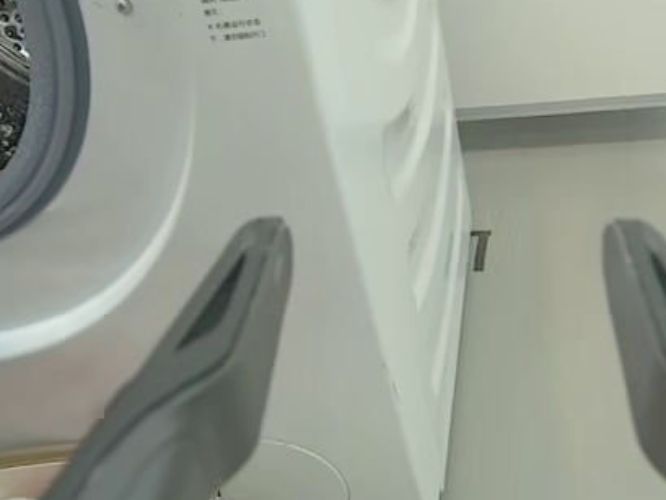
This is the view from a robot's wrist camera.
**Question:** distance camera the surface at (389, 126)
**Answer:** 51 centimeters.

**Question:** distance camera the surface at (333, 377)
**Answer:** 51 centimeters.

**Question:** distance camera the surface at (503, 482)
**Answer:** 64 centimeters.

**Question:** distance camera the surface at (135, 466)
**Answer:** 8 centimeters.

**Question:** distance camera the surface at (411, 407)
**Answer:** 54 centimeters.

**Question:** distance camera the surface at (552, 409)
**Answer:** 69 centimeters.

